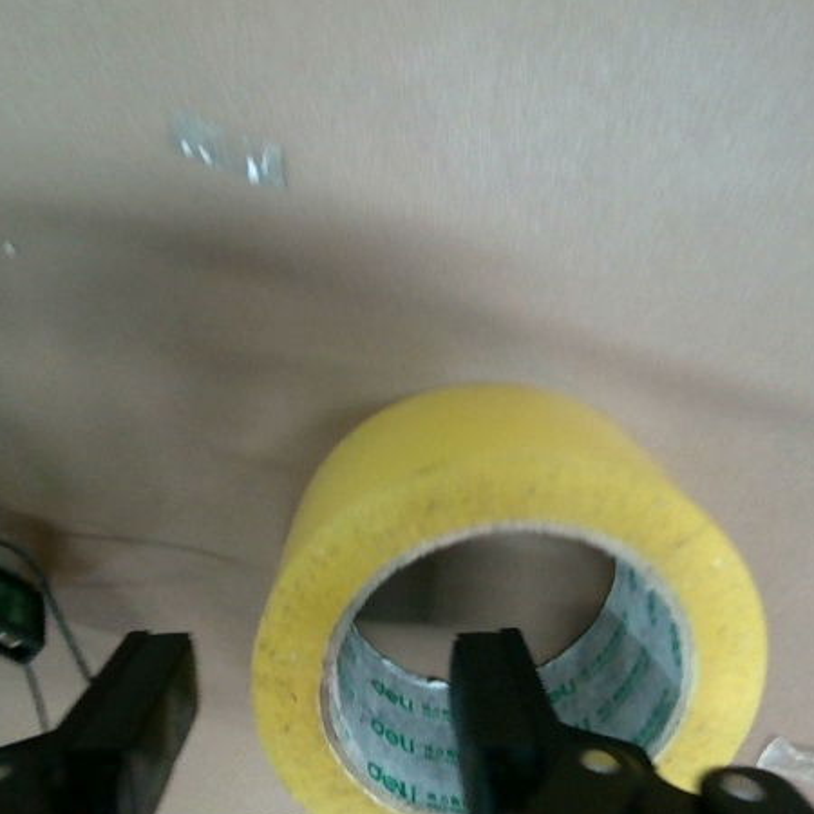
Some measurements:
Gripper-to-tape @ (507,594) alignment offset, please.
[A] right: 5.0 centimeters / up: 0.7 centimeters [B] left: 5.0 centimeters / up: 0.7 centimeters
A
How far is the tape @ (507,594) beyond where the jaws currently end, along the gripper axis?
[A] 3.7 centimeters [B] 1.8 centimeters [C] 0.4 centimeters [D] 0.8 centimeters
A
